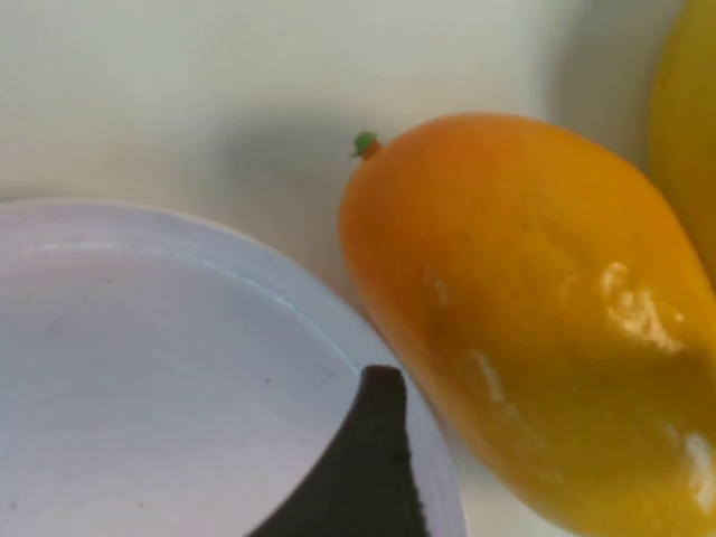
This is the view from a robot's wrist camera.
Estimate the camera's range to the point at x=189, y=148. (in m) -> roughly 0.183 m
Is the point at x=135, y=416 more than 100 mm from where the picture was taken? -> yes
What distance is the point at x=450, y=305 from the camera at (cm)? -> roughly 13.5 cm
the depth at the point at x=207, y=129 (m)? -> roughly 0.183 m
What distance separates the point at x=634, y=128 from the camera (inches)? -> roughly 7.3 in
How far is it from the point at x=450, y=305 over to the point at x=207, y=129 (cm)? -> roughly 8.9 cm
